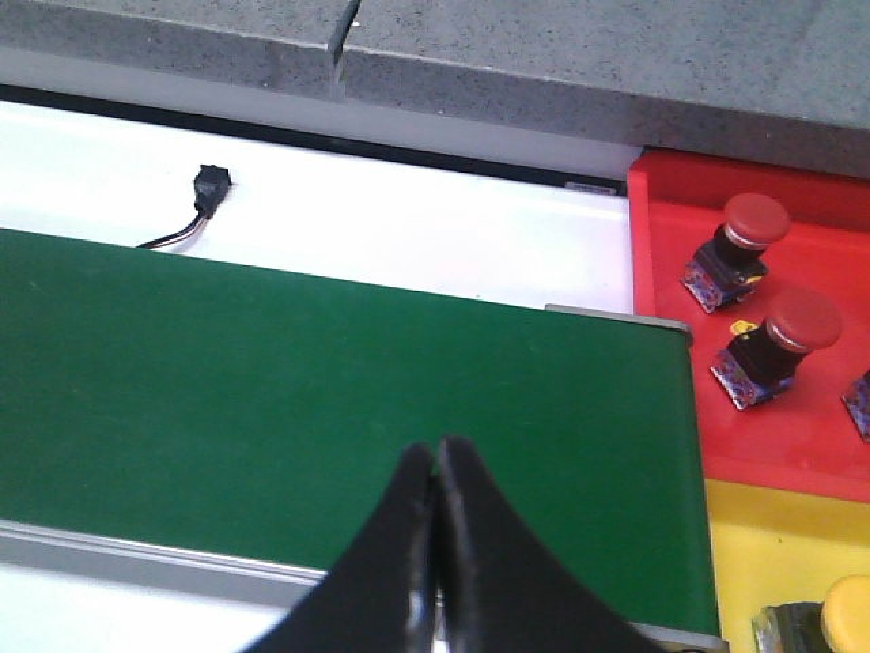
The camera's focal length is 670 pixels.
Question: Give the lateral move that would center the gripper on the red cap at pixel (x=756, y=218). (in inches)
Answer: right by 7.2 in

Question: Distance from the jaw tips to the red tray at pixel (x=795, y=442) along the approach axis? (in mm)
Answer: 243 mm

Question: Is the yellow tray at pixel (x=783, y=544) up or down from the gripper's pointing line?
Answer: down

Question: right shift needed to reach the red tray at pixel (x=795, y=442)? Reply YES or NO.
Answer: YES

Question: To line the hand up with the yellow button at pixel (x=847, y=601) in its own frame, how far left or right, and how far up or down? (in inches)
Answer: right by 6.4 in; down by 5.1 in

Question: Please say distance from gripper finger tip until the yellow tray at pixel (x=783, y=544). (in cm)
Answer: 31.5 cm

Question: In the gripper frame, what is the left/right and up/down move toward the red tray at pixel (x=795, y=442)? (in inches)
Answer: right by 8.1 in; down by 5.4 in

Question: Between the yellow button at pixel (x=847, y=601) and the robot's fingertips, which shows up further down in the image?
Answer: the yellow button at pixel (x=847, y=601)

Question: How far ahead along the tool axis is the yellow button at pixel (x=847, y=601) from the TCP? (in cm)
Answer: 11.3 cm

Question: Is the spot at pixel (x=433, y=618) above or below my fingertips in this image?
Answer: below

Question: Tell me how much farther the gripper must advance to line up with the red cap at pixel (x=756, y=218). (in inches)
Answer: 11.4 in

